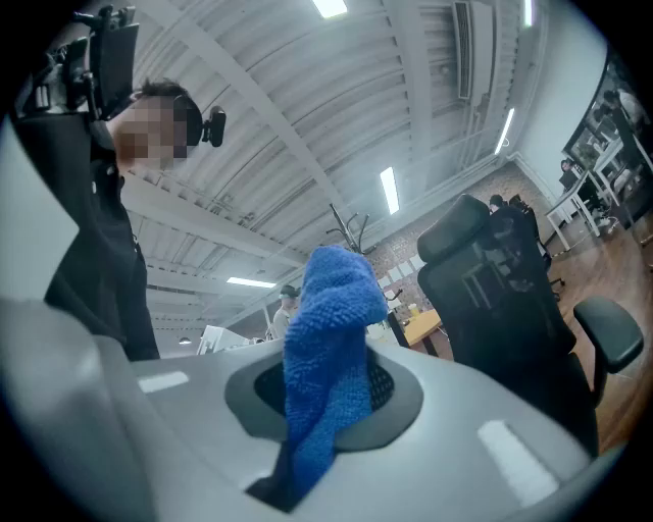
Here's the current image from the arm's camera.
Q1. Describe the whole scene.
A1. A fuzzy blue cloth stands up in front of the camera, over a smooth grey surface with a dark opening. A person in dark clothes wearing head-mounted gear is on the left, and a black office chair is on the right. Behind them is a large room with a white ceiling, bright lights, a wooden floor and other people in the distance.

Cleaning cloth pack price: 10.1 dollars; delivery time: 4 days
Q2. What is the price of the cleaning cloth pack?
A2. The cleaning cloth pack costs 10.1 dollars.

Q3. Looking at this photo, is the spot at column 245, row 260 or the blue cloth @ column 328, row 335 farther from where the picture was taken?
A3. Given the spot at column 245, row 260 and the blue cloth @ column 328, row 335, the farther one from the lens is the spot at column 245, row 260.

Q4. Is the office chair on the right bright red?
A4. No, it's black.

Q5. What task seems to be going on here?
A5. A gripper seems to be picking up or moving a piece of cloth.

